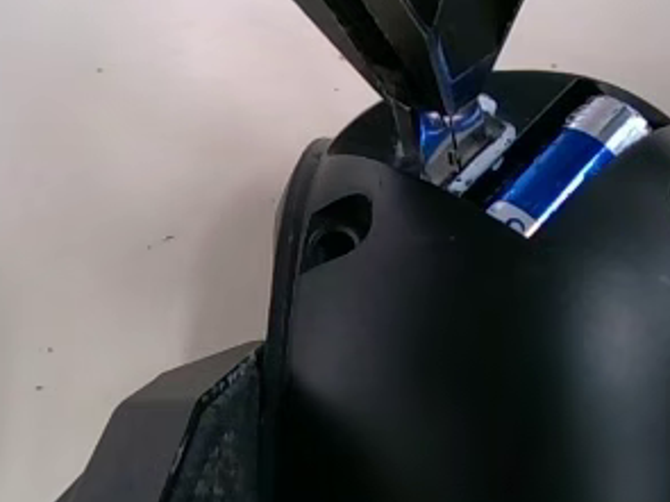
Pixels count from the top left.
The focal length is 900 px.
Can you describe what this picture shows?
A black gripper reaches into an open slot in a rounded black device, where a blue and silver battery is visible, on a pale surface with a few dark specks.
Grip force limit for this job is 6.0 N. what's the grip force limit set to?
6.0 N
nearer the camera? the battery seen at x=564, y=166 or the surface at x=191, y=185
The battery seen at x=564, y=166
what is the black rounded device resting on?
a plain pale surface
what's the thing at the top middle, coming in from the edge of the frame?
It's a black gripper with its fingertips pointing down.
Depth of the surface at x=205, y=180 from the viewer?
Approximately 0.142 meters
